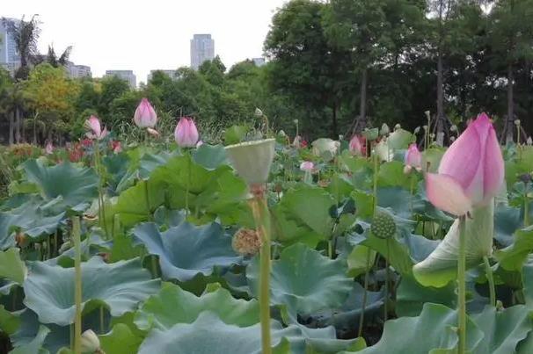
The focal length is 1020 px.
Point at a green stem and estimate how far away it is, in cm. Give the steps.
Position in the image: (364, 295)
Endpoints: (360, 336), (369, 249)
Size in the image = sqrt((369 - 360)**2 + (336 - 249)**2) = 87 px
Actual size ~ 28.2 cm
Distance from the camera = focal length * actual size / size in the image = 1020 * 28.2 / 87 = 330.6 cm
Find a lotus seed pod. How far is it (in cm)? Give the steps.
Position in the image: (252, 159)
Endpoints: (234, 167), (273, 150)
Size in the image = sqrt((273 - 234)**2 + (167 - 150)**2) = 43 px
Actual size ~ 8.2 cm
Distance from the camera = focal length * actual size / size in the image = 1020 * 8.2 / 43 = 194.5 cm
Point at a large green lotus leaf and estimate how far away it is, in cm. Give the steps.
Position in the image: (94, 289)
Endpoints: (25, 294), (159, 282)
Size in the image = sqrt((159 - 25)**2 + (294 - 282)**2) = 135 px
Actual size ~ 40.4 cm
Distance from the camera = focal length * actual size / size in the image = 1020 * 40.4 / 135 = 305.2 cm
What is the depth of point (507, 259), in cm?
298.4
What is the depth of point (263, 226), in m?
1.961
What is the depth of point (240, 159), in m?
1.962
